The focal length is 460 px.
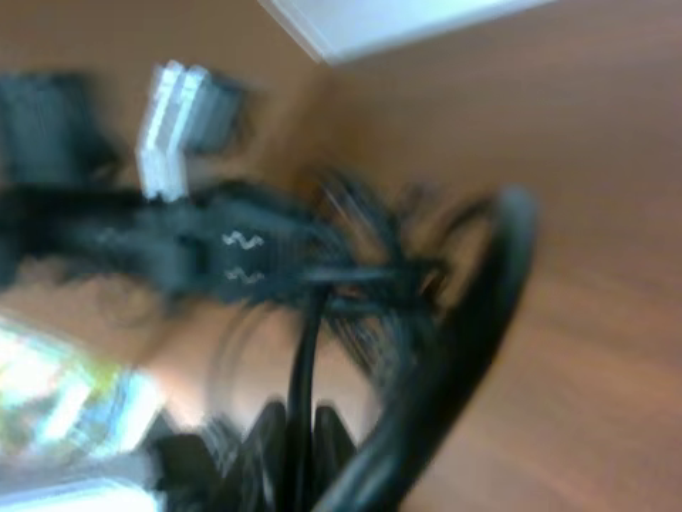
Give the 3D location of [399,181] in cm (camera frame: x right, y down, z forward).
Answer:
(8.4, -10.8, 67.5)

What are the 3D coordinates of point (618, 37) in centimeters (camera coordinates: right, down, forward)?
(31.9, -25.1, 55.2)

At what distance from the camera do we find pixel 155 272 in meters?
0.247

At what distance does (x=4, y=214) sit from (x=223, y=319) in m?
0.556

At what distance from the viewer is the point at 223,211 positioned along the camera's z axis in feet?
0.809

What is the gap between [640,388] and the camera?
0.358 meters

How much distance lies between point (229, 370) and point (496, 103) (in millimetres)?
545

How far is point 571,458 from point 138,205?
1.182ft

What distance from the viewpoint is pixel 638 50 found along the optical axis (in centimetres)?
52.4

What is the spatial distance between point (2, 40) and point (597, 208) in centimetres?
87.7

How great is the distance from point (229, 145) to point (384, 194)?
1.457ft

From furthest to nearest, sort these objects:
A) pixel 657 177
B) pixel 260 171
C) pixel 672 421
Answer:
pixel 260 171 → pixel 657 177 → pixel 672 421

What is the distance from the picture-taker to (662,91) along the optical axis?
478mm

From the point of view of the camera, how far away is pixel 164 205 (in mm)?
253

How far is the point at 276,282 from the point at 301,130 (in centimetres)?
78.4

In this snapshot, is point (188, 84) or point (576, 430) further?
point (576, 430)

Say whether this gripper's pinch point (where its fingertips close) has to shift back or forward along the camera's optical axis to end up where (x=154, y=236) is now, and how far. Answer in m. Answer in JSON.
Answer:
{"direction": "forward", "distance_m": 0.151}

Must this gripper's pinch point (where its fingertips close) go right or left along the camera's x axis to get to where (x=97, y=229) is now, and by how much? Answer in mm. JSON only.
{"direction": "left", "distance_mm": 138}

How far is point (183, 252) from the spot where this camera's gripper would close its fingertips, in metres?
0.175

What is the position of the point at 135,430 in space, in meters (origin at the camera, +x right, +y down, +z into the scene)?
(-1.047, 0.888, 2.268)

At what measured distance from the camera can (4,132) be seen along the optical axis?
0.245 metres

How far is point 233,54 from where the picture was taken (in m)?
0.937

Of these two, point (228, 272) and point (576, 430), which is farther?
point (576, 430)

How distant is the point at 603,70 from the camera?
0.541m

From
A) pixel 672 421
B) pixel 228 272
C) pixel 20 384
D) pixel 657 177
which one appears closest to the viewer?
pixel 228 272

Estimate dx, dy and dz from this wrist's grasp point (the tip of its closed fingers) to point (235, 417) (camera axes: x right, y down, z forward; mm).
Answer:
(-142, 192, 544)

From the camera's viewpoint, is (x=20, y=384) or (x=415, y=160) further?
(x=20, y=384)
